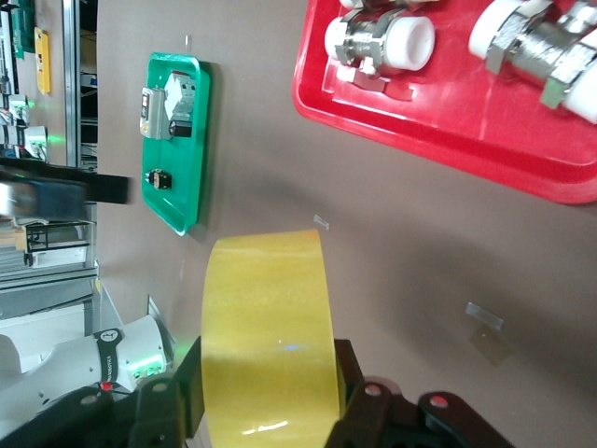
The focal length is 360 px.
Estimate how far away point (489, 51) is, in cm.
24.7
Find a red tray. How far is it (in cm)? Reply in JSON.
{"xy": [481, 123], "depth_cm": 29.7}
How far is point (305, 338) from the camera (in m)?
0.129
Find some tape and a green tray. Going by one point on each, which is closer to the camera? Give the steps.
Tape: pixel (268, 357), depth ≈ 12.7 cm
Green tray: pixel (177, 156), depth ≈ 75.0 cm
Depths: 12.7 < 75.0
Answer: tape
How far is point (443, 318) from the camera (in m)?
0.339
